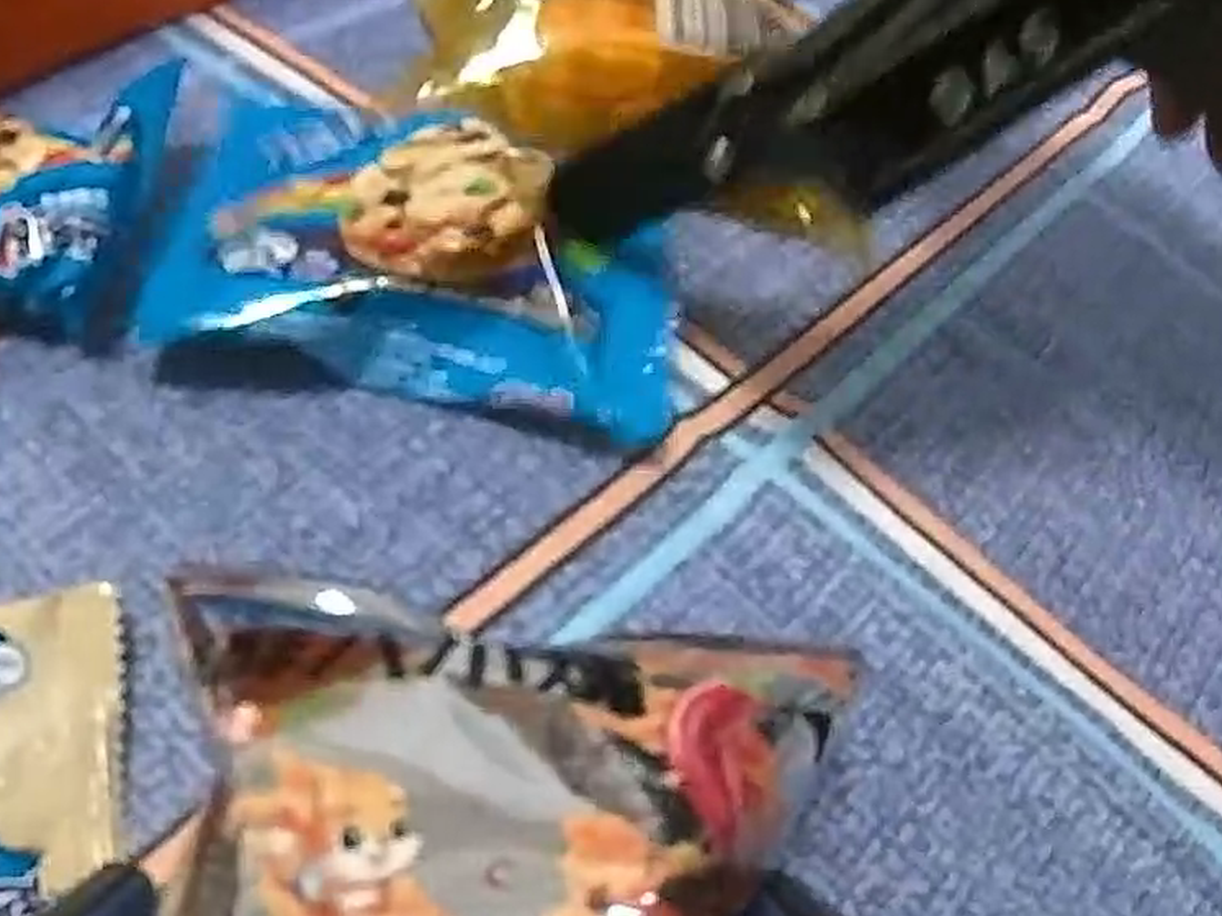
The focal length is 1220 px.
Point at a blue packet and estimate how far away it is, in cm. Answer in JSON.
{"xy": [395, 255], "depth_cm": 20.7}
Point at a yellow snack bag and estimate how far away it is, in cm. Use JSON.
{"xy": [558, 41], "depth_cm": 22.6}
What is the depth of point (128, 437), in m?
0.209
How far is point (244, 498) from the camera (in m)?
0.204
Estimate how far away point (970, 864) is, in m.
0.178
